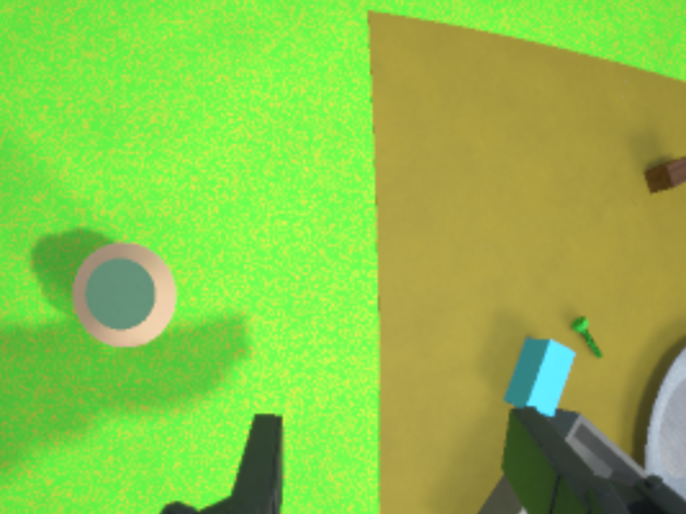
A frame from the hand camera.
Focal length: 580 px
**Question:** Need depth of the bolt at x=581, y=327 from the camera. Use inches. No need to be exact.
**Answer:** Close to 18 inches.

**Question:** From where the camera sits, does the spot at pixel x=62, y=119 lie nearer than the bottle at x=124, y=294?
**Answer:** No

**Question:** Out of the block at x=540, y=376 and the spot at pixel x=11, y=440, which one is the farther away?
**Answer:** The block at x=540, y=376.

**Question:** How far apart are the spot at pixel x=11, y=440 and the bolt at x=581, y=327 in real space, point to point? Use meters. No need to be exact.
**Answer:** My estimate is 0.43 meters.

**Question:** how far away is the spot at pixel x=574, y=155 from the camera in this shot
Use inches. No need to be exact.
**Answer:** About 19 inches from the camera.

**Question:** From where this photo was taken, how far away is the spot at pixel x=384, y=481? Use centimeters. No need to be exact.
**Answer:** The depth is 39 centimeters.

